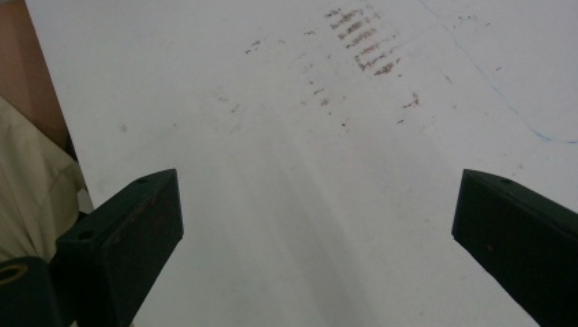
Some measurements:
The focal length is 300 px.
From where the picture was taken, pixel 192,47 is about 24 cm away.
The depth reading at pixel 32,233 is 33 cm.
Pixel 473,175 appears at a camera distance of 9 cm.
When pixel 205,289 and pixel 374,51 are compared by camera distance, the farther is pixel 374,51.
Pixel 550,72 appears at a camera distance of 22 cm.
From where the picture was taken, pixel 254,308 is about 19 cm away.
